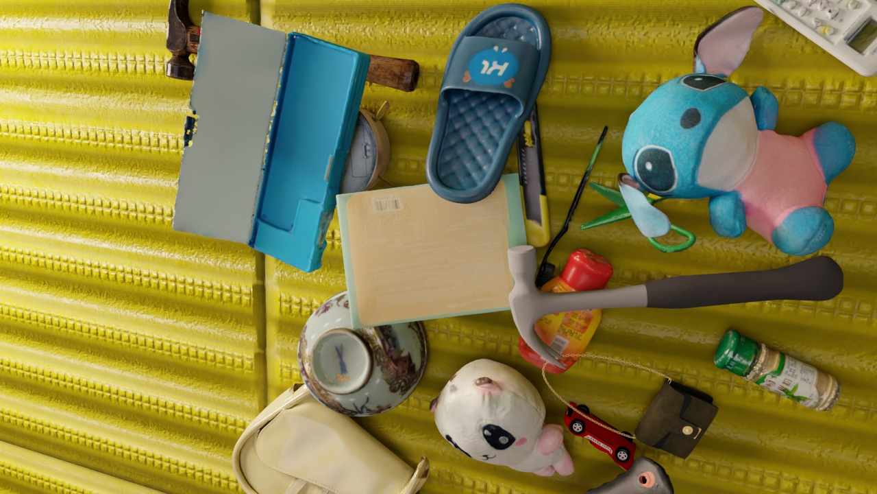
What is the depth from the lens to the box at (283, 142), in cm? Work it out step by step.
Edge pixels: (303, 34), (254, 249)
True size parallel to the image plane ≈ 24.0 cm
Apparent size = √((303 − 254)² + (249 − 34)²) = 221 px
Focal length ≈ 630 px
Distance from the camera = focal length × true size ÷ apparent size = 630 × 24.0 ÷ 221 = 68.4 cm
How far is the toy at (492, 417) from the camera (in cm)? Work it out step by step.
Edge pixels: (448, 379), (570, 475)
True size parallel to the image plane ≈ 17.4 cm
Apparent size = √((570 − 448)² + (475 − 379)²) = 155 px
Distance from the camera = focal length × true size ÷ apparent size = 630 × 17.4 ÷ 155 = 70.7 cm
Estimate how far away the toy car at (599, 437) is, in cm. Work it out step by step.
Edge pixels: (566, 411), (634, 459)
True size parallel to the image plane ≈ 9.3 cm
Apparent size = √((634 − 566)² + (459 − 411)²) = 83 px
Distance from the camera = focal length × true size ÷ apparent size = 630 × 9.3 ÷ 83 = 70.6 cm
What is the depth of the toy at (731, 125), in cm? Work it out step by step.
Edge pixels: (624, 128), (834, 229)
True size parallel to the image plane ≈ 20.8 cm
Apparent size = √((834 − 624)² + (229 − 128)²) = 233 px
Distance from the camera = focal length × true size ÷ apparent size = 630 × 20.8 ÷ 233 = 56.2 cm
